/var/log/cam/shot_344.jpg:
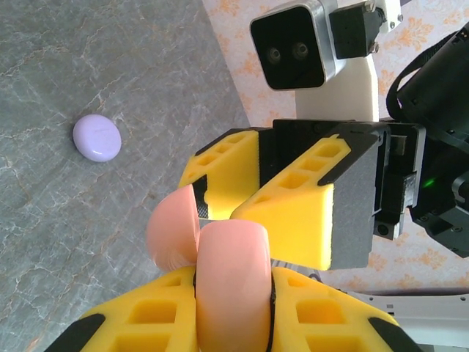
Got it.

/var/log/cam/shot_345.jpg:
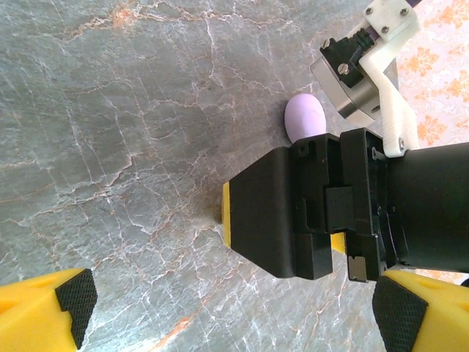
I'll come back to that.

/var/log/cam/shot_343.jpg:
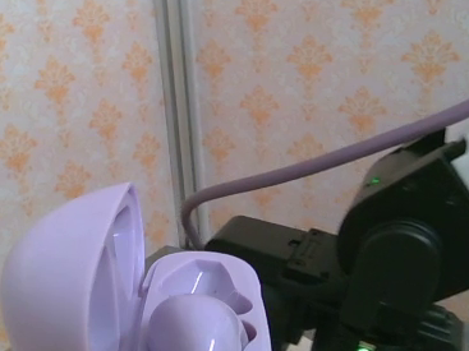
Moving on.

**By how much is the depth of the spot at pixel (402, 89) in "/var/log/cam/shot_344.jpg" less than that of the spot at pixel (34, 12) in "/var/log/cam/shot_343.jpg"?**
13.6 in

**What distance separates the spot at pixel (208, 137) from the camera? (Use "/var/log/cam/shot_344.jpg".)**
19.6 in

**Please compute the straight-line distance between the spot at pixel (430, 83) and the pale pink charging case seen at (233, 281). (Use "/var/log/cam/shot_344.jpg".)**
7.3 in

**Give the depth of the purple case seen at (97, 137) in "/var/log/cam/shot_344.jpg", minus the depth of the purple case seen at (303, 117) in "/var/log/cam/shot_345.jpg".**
1.9 in

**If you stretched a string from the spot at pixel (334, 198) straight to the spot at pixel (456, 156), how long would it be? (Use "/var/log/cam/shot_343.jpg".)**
19.1 in

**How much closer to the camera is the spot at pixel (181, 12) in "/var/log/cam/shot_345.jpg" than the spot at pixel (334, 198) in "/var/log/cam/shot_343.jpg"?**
20.2 in

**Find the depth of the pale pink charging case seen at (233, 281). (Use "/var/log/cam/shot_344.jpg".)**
2.7 in

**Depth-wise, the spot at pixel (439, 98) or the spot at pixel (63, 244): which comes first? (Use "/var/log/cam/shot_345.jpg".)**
the spot at pixel (63, 244)

